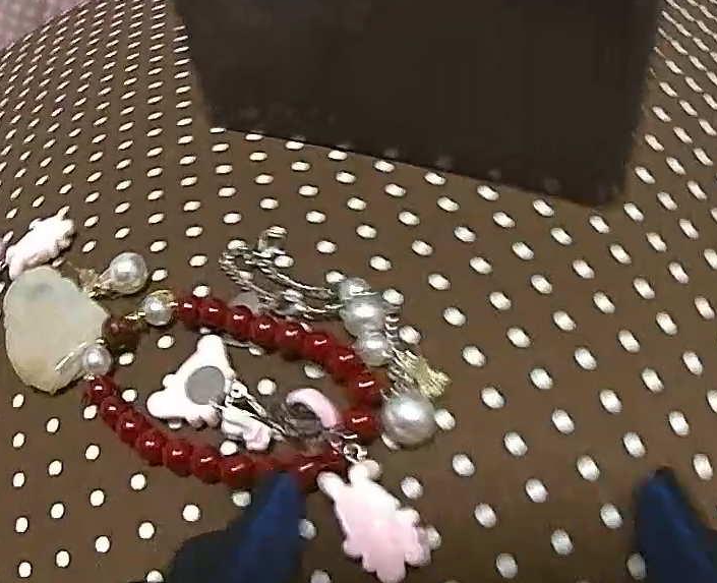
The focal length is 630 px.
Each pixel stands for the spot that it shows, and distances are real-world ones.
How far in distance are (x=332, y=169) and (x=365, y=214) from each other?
0.023m

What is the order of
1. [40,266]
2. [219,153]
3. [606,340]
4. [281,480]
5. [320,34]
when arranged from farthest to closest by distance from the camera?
[219,153]
[40,266]
[320,34]
[606,340]
[281,480]

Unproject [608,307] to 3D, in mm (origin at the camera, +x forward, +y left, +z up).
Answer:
(147, -62, -4)

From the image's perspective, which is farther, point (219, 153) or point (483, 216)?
point (219, 153)

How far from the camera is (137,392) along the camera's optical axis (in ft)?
0.495

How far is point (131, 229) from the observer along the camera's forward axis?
188 mm

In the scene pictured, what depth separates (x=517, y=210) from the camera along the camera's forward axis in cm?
16.8

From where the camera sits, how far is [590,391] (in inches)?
5.22

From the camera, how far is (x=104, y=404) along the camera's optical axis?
14.3 cm

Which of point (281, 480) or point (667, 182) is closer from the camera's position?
point (281, 480)

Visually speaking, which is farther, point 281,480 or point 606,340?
point 606,340

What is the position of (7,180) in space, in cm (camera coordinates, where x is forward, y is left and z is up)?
(22.0, 14.2, 4.4)

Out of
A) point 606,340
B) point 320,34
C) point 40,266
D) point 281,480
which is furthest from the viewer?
point 40,266

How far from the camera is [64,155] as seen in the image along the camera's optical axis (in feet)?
0.728

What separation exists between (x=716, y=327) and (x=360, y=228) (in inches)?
3.86

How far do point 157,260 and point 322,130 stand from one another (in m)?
0.064

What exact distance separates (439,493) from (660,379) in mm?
58

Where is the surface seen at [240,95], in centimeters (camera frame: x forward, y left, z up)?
(19.4, 3.9, 6.3)

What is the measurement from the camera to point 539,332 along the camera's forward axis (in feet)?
0.472

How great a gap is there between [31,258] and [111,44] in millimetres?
147

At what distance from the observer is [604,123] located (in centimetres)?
14.2

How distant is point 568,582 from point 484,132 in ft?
0.373

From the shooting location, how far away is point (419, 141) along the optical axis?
17.6cm
